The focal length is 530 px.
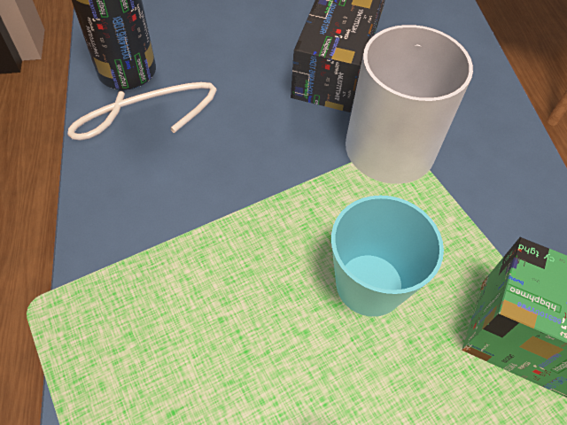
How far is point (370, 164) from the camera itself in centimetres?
50.8

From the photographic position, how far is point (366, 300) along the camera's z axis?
0.405 m

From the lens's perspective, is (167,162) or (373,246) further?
(167,162)

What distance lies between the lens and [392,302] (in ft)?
1.315

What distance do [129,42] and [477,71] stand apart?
0.383m

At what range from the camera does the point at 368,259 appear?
1.543 feet

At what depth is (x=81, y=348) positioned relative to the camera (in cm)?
42.3

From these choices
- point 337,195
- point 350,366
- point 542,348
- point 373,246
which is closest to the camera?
point 542,348

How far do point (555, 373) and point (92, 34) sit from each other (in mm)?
494

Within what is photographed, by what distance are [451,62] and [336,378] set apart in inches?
11.46

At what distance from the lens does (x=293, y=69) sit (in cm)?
54.4

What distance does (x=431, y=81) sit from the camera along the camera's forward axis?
510 millimetres

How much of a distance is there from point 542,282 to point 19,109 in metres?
1.369

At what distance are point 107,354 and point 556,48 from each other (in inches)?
63.91

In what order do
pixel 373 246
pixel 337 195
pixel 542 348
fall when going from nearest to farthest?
pixel 542 348
pixel 373 246
pixel 337 195

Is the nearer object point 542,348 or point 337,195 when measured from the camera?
point 542,348

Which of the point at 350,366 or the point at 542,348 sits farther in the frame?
the point at 350,366

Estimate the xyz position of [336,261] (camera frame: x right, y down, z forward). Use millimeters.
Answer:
(39, 36, 394)

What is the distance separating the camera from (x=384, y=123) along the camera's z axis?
1.503ft

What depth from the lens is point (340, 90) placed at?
21.61 inches

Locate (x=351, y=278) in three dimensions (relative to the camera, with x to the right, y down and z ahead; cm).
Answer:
(4.8, 4.7, 38.2)

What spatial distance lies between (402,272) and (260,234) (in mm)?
129

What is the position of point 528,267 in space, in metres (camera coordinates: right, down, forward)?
(0.176, 0.040, 0.384)
